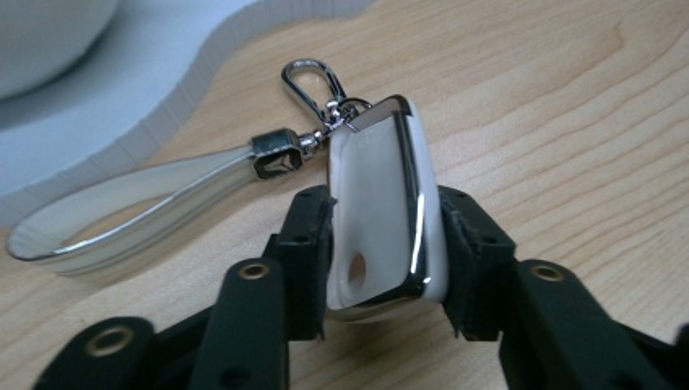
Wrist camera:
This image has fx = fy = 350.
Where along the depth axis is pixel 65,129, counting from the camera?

It's roughly 124 mm from the lens.

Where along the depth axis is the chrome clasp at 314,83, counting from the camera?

It's roughly 153 mm from the lens.

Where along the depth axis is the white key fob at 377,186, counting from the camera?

It's roughly 90 mm from the lens.

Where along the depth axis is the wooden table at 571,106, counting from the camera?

It's roughly 147 mm from the lens.

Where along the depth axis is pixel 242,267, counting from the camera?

It's roughly 70 mm from the lens.

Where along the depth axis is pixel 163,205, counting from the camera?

It's roughly 118 mm from the lens.

